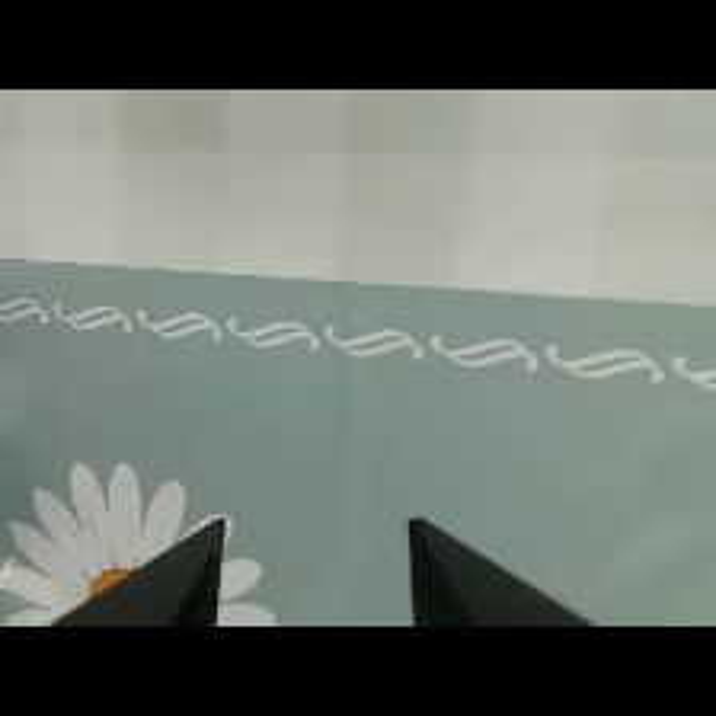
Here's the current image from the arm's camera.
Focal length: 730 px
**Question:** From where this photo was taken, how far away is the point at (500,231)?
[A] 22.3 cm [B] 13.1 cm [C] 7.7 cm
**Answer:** A

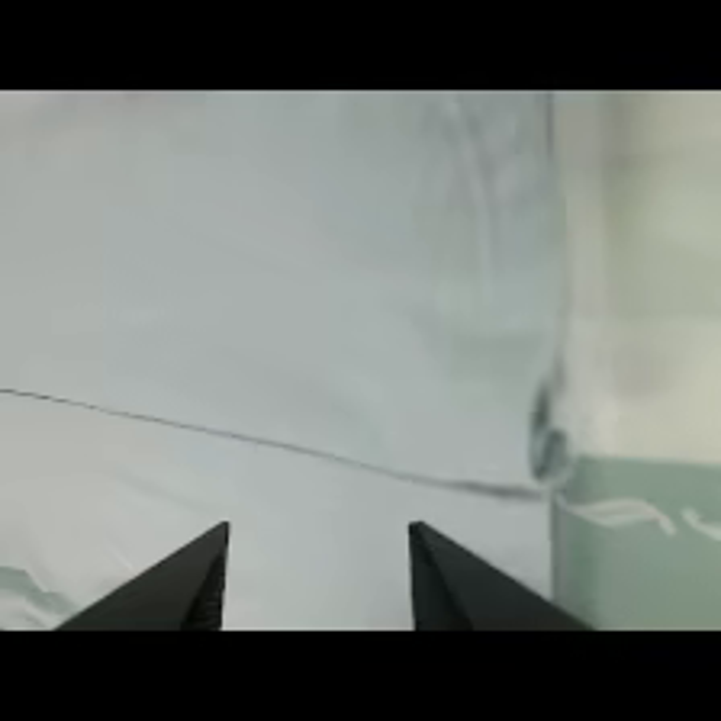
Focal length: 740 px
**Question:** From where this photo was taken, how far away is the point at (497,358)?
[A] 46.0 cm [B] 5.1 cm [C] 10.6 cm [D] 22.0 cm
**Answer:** D

